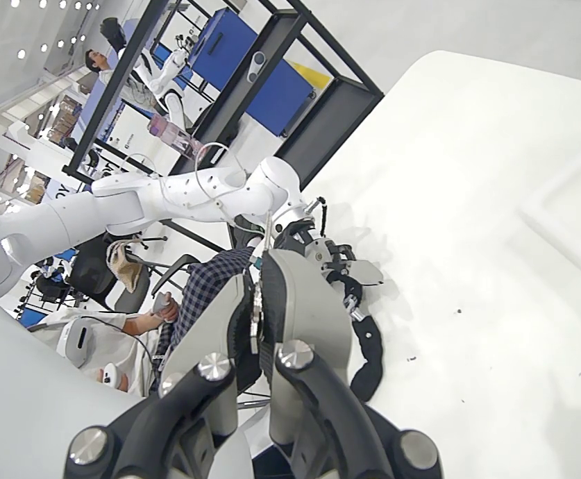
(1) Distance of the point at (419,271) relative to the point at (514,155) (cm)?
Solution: roughly 19.8 cm
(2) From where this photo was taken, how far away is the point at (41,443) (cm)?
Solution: I'd estimate 30.6 cm.
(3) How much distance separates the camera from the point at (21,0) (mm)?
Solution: The depth is 4648 mm.
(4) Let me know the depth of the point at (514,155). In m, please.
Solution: It's 0.463 m away.
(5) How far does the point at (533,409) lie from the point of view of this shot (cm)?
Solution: 31.4 cm.
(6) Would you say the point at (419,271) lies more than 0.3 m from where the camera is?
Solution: Yes.
